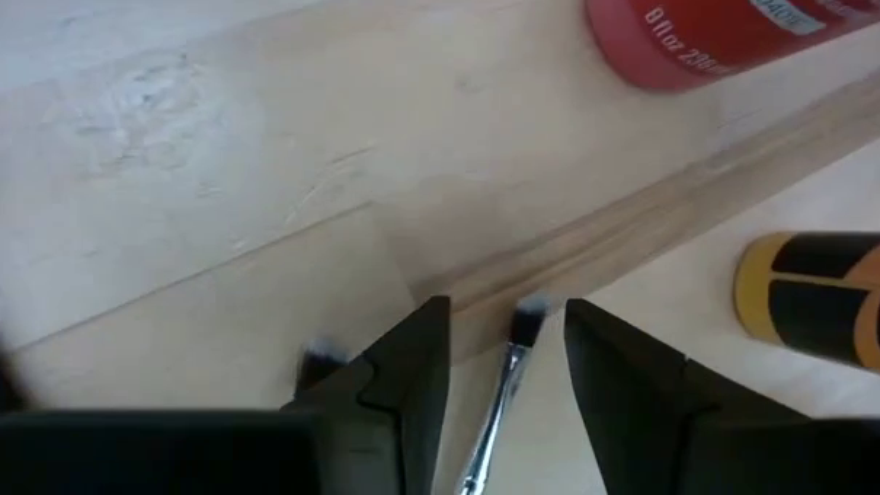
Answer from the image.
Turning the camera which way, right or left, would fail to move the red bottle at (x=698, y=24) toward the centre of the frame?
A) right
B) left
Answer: B)
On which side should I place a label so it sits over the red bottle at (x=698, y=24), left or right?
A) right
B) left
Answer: A)
